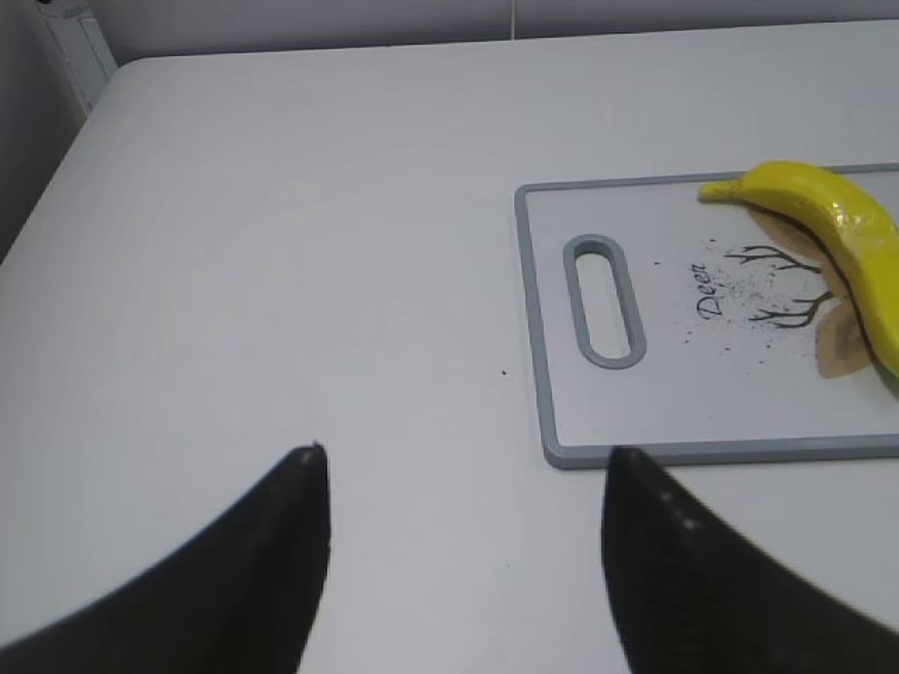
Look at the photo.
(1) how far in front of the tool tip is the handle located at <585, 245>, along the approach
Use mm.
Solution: Roughly 350 mm.
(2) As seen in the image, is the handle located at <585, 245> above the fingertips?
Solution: Yes.
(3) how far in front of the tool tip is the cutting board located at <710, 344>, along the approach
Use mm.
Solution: Roughly 273 mm.
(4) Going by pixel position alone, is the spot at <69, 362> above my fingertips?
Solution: Yes.
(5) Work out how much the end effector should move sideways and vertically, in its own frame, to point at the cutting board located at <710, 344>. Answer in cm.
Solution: To line the gripper up with the cutting board located at <710, 344> in its own frame, it should move 14.6 cm right and 8.5 cm down.
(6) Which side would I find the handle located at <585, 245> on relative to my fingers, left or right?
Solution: Easy: right.
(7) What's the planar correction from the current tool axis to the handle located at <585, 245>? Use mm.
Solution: Aligning the claw with the handle located at <585, 245> in the tool frame takes 84 mm right and 45 mm down.
